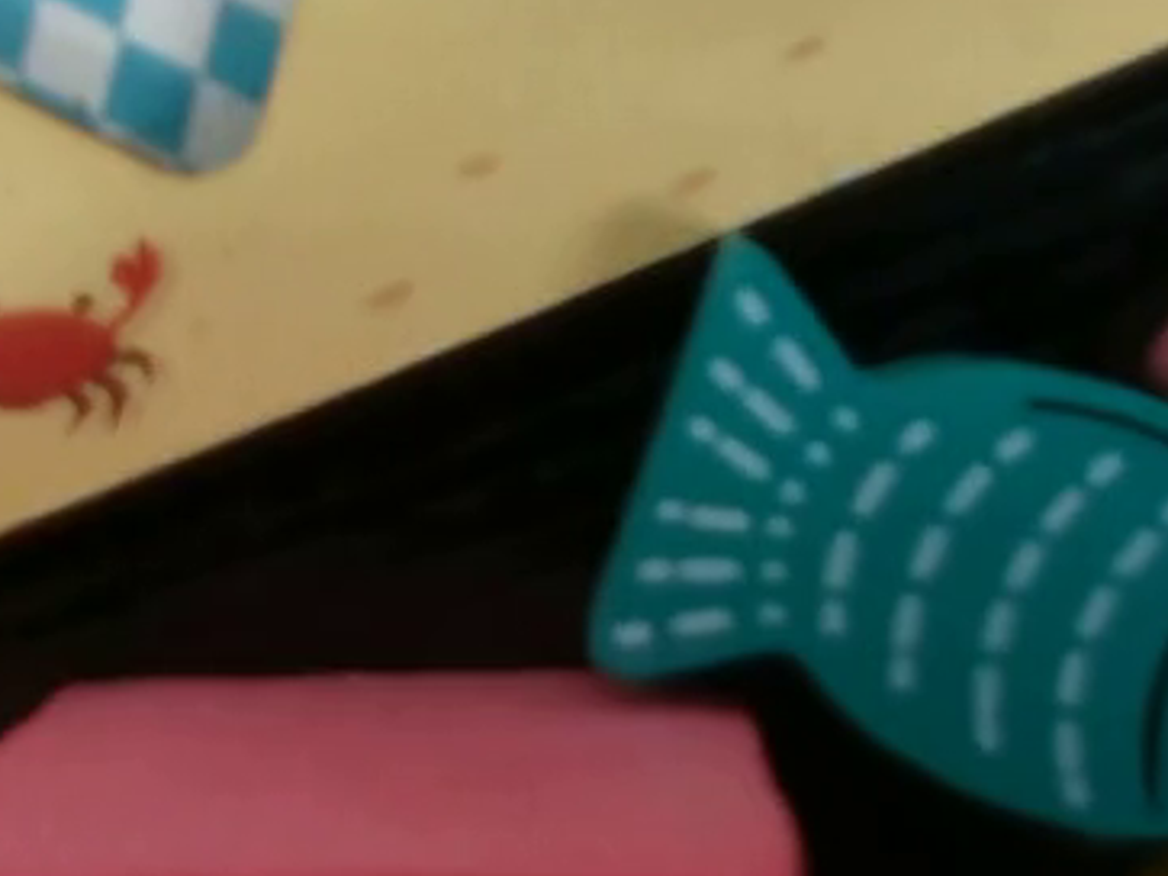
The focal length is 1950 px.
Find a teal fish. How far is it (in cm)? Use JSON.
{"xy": [1044, 578], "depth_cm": 10.2}
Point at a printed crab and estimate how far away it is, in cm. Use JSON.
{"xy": [27, 359], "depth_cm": 9.8}
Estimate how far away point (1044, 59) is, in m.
0.101
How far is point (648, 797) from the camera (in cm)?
8.8
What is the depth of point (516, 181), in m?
0.099
